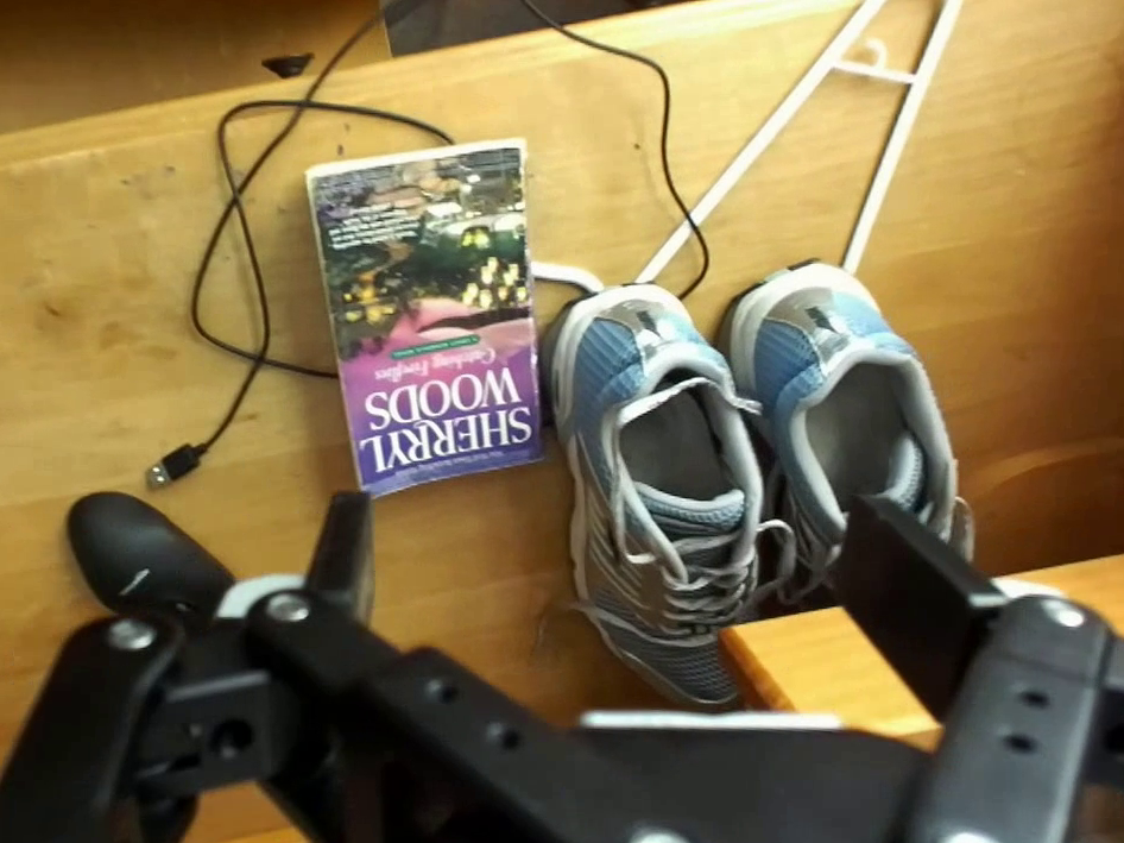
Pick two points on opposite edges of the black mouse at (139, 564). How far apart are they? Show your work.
Real span ≈ 6.0 cm
Edges: (105, 605), (175, 524)
Apparent span = sqrt((175 - 105)^2 + (605 - 524)^2) = 107 px
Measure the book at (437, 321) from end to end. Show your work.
Real span ≈ 17.1 cm
Edges: (414, 153), (459, 474)
Apparent span = sqrt((459 - 414)^2 + (474 - 153)^2) = 324 px
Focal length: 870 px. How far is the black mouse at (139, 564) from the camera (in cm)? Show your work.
Depth = focal length * real span / apparent span = 870 * 6.0 / 107 = 48.8 cm
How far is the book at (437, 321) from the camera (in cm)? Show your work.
Depth = focal length * real span / apparent span = 870 * 17.1 / 324 = 45.9 cm
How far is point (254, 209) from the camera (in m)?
0.453
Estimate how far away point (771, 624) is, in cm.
39.0
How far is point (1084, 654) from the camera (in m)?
0.107
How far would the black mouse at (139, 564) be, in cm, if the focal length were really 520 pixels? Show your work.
Depth = focal length * real span / apparent span = 520 * 6.0 / 107 = 29.2 cm
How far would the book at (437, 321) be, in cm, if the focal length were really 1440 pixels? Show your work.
Depth = focal length * real span / apparent span = 1440 * 17.1 / 324 = 76.0 cm
